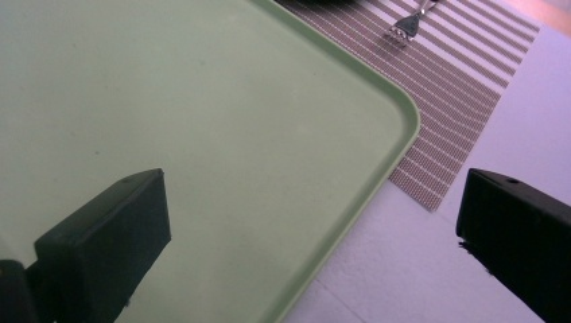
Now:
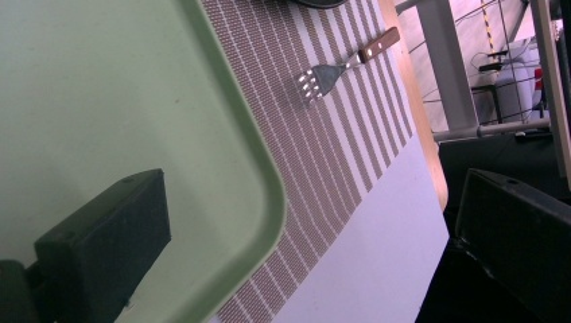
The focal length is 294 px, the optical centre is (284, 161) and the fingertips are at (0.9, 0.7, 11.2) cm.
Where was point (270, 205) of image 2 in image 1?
[402, 111]
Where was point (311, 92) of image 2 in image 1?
[401, 40]
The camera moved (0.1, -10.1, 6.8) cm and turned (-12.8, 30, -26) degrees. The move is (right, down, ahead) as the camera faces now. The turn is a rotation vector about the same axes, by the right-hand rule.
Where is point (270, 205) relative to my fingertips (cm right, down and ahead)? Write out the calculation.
Same point in image 1: (402, 111)
Lens distortion: small
With the camera's turn undone = (402, 111) rotated by (12.8, -30, 26) degrees = (272, 70)
Disparity in y = 70 - 205 = -135 px
Pixels from centre = 70 - 161 = -91 px
Depth = (focal length * move down - pixels from centre * move ahead) / disparity = (294 * (-10.1) - (-91) * 6.8) / (-135) = (-2969.4 - (-618.8)) / (-135) = -2350.6 / (-135) = 17.4 cm
Right of the camera = (x - centre x) * depth / focal length = (270 - 284) * 17.4 / 294 = -0.8 cm
Down from the camera = (y - centre y) * depth / focal length = (205 - 161) * 17.4 / 294 = 2.6 cm
From the fingertips = (right, down, depth) - fingertips = (-0.8, 2.6, 17.4) - (0.9, 0.7, 11.2) = (-1.7, 1.9, 6.2) cm
Would closing now pinch that exact spot? no
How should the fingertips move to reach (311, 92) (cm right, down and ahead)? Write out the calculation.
Same point in image 1: (401, 40)
Lens distortion: small
With the camera's turn undone = (401, 40) rotated by (12.8, -30, 26) degrees = (304, 6)
Disparity in y = 6 - 92 = -86 px
Pixels from centre = 6 - 161 = -155 px
Depth = (focal length * move down - pixels from centre * move ahead) / disparity = (294 * (-10.1) - (-155) * 6.8) / (-86) = (-2969.4 - (-1054)) / (-86) = -1915.4 / (-86) = 22.3 cm
Right of the camera = (x - centre x) * depth / focal length = (311 - 284) * 22.3 / 294 = 2.0 cm
Down from the camera = (y - centre y) * depth / focal length = (92 - 161) * 22.3 / 294 = -5.2 cm
From the fingertips = (right, down, depth) - fingertips = (2.0, -5.2, 22.3) - (0.9, 0.7, 11.2) = (1.1, -5.9, 11.1) cm
Would closing now pinch that exact spot? no
